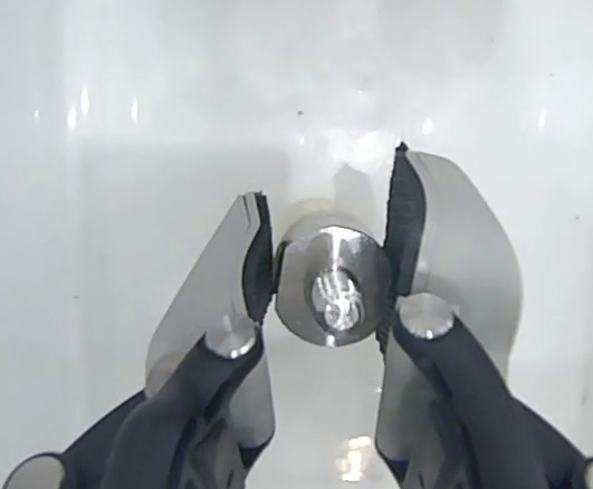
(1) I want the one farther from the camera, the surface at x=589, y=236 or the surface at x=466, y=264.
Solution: surface at x=589, y=236
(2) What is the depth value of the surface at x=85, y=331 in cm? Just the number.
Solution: 17.2
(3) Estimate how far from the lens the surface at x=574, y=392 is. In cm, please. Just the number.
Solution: 17.3
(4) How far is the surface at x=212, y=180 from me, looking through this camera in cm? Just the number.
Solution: 16.4
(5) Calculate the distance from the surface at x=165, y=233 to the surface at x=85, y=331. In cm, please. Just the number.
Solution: 3.9
